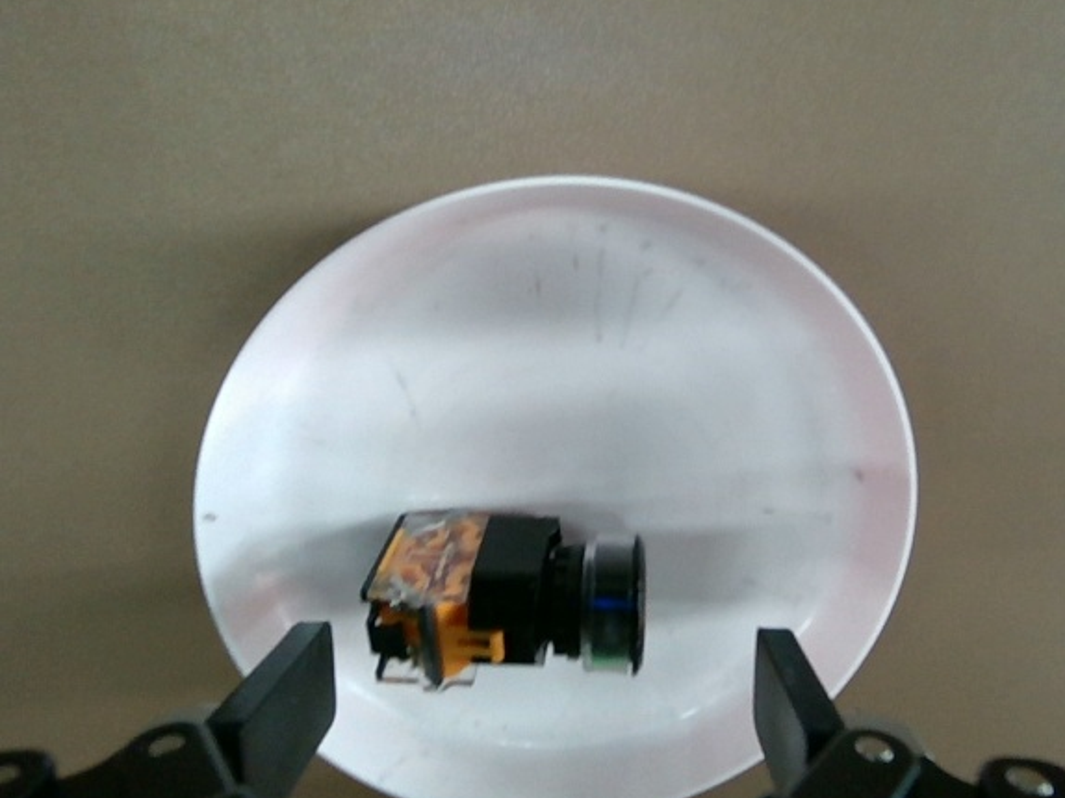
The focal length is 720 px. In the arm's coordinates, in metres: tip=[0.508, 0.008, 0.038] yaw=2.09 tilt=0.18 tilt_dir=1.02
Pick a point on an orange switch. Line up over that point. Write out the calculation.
Orange switch: pixel (507, 592)
Spot straight below the gripper: (549, 621)
Offset right in the image ~ -0.010 m
Offset up in the image ~ 0.008 m
Image right, in the arm's axes = (cos(yaw), sin(yaw)) = (cos(2.09), sin(2.09)) = (-0.496, 0.868)
Image up, in the arm's axes = (-sin(yaw), cos(yaw)) = (-0.868, -0.496)
Move = offset right * image right + offset up * image up = -0.010 * (-0.496, 0.868) + 0.008 * (-0.868, -0.496) = (-0.002, -0.013) m
Target = tip + move = (0.508, 0.008) + (-0.002, -0.013) = (0.506, -0.005) m
Distance to move = sqrt((-0.002)**2 + (-0.013)**2) = 0.013 m
Lined up to begin with (within 0.02 m)? 0.013 < 0.02, so yes
